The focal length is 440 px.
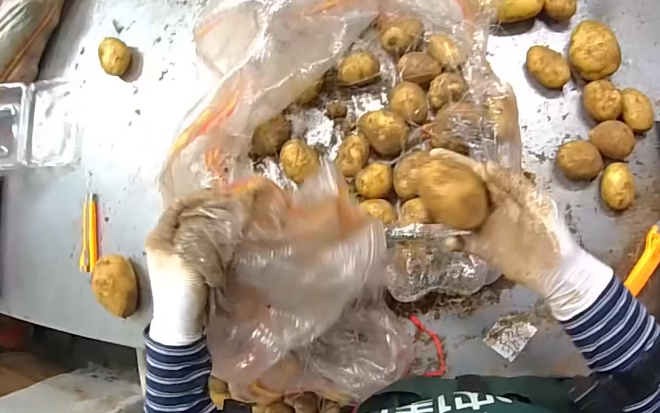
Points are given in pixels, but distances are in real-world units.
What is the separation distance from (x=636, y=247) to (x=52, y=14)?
1.163 metres

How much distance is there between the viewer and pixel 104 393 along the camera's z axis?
134.7 cm

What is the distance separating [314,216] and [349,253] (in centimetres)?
5.1

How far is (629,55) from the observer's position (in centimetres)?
54.1

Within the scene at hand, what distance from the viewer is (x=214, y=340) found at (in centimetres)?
41.5

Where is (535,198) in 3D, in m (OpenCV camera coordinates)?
(0.159, -0.007, 0.314)

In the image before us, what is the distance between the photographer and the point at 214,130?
0.581m

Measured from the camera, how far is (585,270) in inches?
12.12

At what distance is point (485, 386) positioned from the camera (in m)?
0.475

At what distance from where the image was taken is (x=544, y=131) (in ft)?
1.851

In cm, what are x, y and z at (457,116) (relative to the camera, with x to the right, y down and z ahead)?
(16.1, -11.5, 53.5)

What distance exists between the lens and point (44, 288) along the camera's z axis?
742 mm

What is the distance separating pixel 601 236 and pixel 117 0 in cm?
97.3

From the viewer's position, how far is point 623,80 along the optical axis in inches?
21.13

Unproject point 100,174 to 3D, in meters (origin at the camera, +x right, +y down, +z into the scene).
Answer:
(-0.426, -0.061, 0.730)

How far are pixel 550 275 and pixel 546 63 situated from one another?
0.347 metres

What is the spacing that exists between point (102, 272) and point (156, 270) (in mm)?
351
